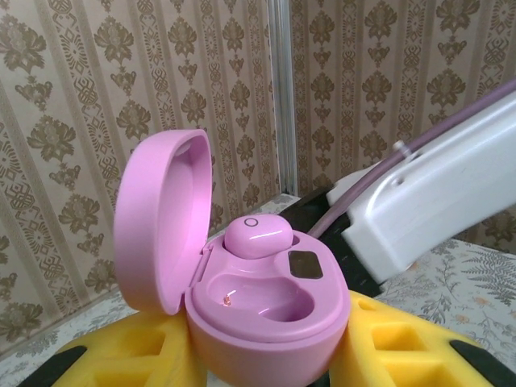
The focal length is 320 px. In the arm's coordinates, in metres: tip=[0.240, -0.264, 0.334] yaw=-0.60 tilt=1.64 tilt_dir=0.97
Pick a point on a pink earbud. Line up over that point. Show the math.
Pink earbud: pixel (255, 237)
Going straight down, the gripper lands at: (266, 308)
Offset right in the picture ~ -0.001 m
Offset up in the picture ~ 0.003 m
Picture right, in the arm's axes = (cos(yaw), sin(yaw)) = (cos(-0.60), sin(-0.60)) = (0.825, -0.565)
Picture up, in the arm's axes = (-sin(yaw), cos(yaw)) = (0.565, 0.825)
Move = offset right * picture right + offset up * picture up = -0.001 * (0.825, -0.565) + 0.003 * (0.565, 0.825) = (0.001, 0.003) m
New position = tip + move = (0.240, -0.264) + (0.001, 0.003) = (0.241, -0.261) m
Length of the move = sqrt(0.001**2 + 0.003**2) = 0.003 m
Lined up before the move (within 0.02 m)? 0.003 < 0.02, so yes
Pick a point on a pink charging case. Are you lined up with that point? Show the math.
Pink charging case: pixel (289, 297)
Going straight down, the gripper lands at: (266, 308)
Offset right in the picture ~ 0.006 m
Offset up in the picture ~ -0.013 m, ignoring height (the point only appears above the landing spot because of the viewpoint)
Picture right, in the arm's axes = (cos(yaw), sin(yaw)) = (cos(-0.60), sin(-0.60)) = (0.825, -0.565)
Picture up, in the arm's axes = (-sin(yaw), cos(yaw)) = (0.565, 0.825)
Move = offset right * picture right + offset up * picture up = 0.006 * (0.825, -0.565) + (-0.013) * (0.565, 0.825) = (-0.002, -0.014) m
New position = tip + move = (0.240, -0.264) + (-0.002, -0.014) = (0.238, -0.278) m
Length of the move = sqrt((-0.002)**2 + (-0.014)**2) = 0.014 m
Lined up (within 0.02 m)? 0.014 < 0.02, so yes
